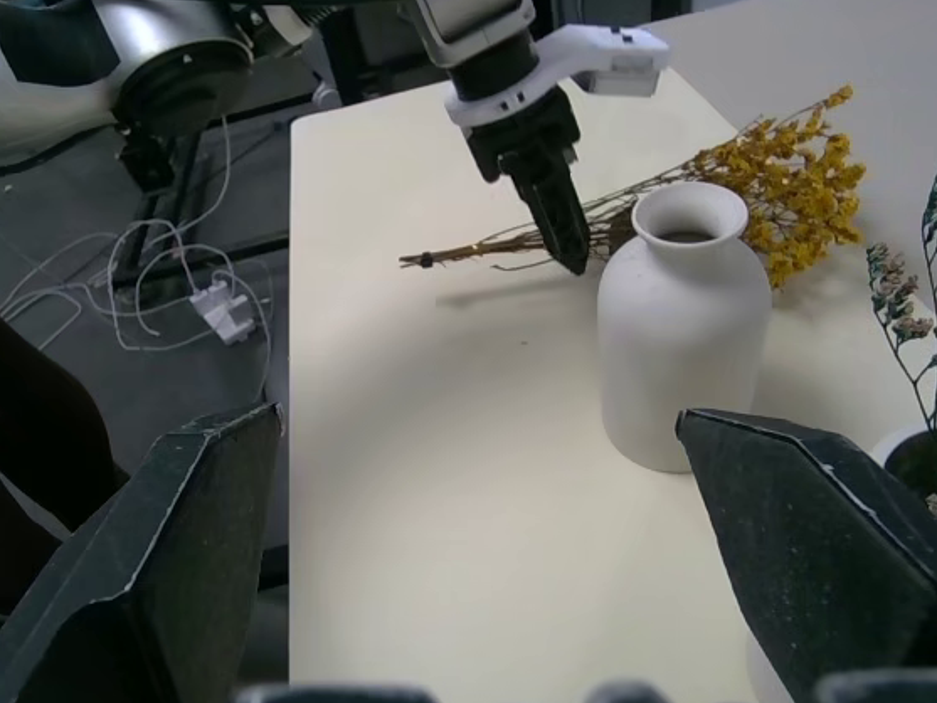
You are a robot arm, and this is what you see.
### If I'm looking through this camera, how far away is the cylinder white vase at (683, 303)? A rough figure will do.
Its depth is about 28 cm.

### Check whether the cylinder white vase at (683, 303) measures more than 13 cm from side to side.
no

